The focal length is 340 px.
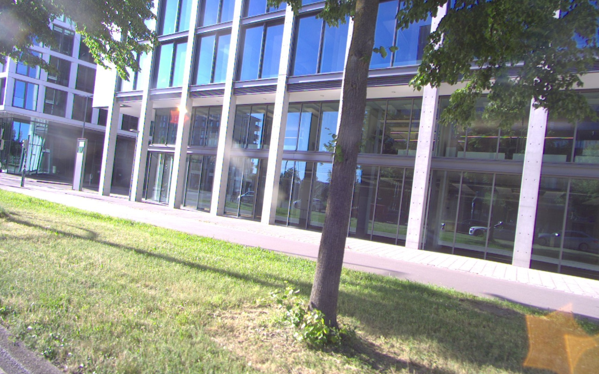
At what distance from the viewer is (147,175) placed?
2662 centimetres

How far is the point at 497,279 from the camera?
897 centimetres

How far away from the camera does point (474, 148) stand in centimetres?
2477

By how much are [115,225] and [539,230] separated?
15.1m

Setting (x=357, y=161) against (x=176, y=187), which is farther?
(x=176, y=187)

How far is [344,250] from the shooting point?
3.52 meters

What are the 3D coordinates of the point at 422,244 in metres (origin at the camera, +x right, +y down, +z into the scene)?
(5.52, 2.47, 15.07)

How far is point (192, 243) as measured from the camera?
30.7 ft

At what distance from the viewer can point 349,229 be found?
3553 mm

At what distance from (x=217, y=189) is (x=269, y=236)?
7487 millimetres

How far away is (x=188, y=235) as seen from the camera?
11420 millimetres

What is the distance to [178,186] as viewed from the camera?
2176 cm

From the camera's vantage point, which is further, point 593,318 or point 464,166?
point 464,166

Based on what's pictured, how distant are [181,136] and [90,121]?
28.6 metres

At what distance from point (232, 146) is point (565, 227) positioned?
58.0 ft

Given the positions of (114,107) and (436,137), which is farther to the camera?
(114,107)

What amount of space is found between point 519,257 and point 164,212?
16532mm

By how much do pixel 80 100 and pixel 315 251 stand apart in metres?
43.2

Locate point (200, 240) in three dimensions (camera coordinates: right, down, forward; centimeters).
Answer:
(-293, 155, 1034)

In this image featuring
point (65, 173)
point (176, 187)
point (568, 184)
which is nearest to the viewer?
point (568, 184)

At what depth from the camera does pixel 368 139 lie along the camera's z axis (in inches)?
137

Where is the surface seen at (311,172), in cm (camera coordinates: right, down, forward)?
(75, -82, 2057)

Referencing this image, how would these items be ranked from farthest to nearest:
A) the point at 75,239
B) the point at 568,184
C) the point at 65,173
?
1. the point at 65,173
2. the point at 568,184
3. the point at 75,239
